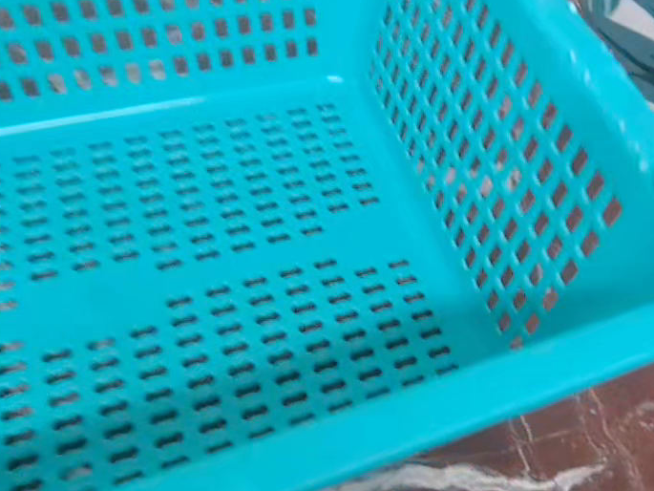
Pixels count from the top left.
Looking through the camera, point (405, 439) is about 13.1 centimetres away.
In camera coordinates, point (46, 162) has a depth of 31.9 centimetres.
Comparing how far point (100, 207) and point (471, 453) are from the camera, the farther is point (100, 207).
Looking at point (9, 247) and point (629, 168), what sits nearer the lens is point (629, 168).
The vector from point (629, 168) to point (405, 439) has a length of 10.9 centimetres.
A string stretched from point (9, 247) to point (46, 162) would measure 4.4 centimetres.
